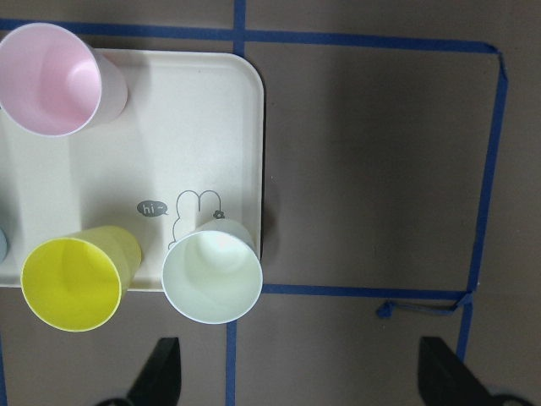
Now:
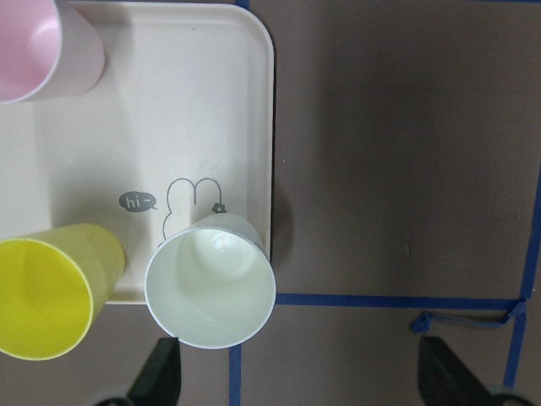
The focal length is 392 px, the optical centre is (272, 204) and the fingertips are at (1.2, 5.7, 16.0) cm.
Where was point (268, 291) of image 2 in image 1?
[257, 281]
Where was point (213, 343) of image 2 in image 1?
[212, 320]
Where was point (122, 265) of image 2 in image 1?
[140, 260]
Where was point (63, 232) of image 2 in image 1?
[97, 232]
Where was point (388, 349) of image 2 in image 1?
[358, 331]
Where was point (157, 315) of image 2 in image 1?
[171, 297]
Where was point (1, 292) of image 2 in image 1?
[46, 279]
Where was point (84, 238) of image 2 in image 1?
[112, 237]
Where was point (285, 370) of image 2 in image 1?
[272, 348]
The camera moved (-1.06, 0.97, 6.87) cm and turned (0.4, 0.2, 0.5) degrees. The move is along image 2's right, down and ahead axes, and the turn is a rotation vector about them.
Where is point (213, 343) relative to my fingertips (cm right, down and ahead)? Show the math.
Match in image 1: (212, 320)
Lens distortion: small
Corrected for the turn = (212, 320) rotated by (-0.4, -0.2, -0.5) degrees = (212, 324)
Parallax in y = 324 − 343 = -19 px
Pixels from centre = 324 − 204 = 120 px
Depth = (focal length × move down − pixels from centre × move ahead) ÷ parallax = (392 × 0.97 − 120 × 6.87) ÷ (-19) = (380.24 − 824.4) ÷ (-19) = -444.16 ÷ (-19) = 23.4 cm
Right of the camera = (x − centre x) × depth ÷ focal length = (213 − 272) × 23.4 ÷ 392 = -3.5 cm
Down from the camera = (y − centre y) × depth ÷ focal length = (343 − 204) × 23.4 ÷ 392 = 8.3 cm
Offset = (right, down, depth) − fingertips = (-3.5, 8.3, 23.4) − (1.2, 5.7, 16.0) = (-4.7, 2.6, 7.4) cm
Would closing now pinch that exact spot? no
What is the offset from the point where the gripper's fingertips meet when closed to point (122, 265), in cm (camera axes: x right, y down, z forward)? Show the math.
Match in image 1: (140, 260)
Lens distortion: small
Corrected for the turn = (140, 260) rotated by (-0.4, -0.2, -0.5) degrees = (139, 264)
Parallax in x = 139 − 122 = 17 px
Pixels from centre = 139 − 272 = -133 px
Depth = (focal length × move right − pixels from centre × move ahead) ÷ parallax = (392 × (-1.06) − (-133) × 6.87) ÷ 17 = (-415.52 − (-913.71)) ÷ 17 = 498.19 ÷ 17 = 29.3 cm
Right of the camera = (x − centre x) × depth ÷ focal length = (122 − 272) × 29.3 ÷ 392 = -11.2 cm
Down from the camera = (y − centre y) × depth ÷ focal length = (265 − 204) × 29.3 ÷ 392 = 4.6 cm
Offset = (right, down, depth) − fingertips = (-11.2, 4.6, 29.3) − (1.2, 5.7, 16.0) = (-12.4, -1.1, 13.3) cm
Would closing now pinch that exact spot? no
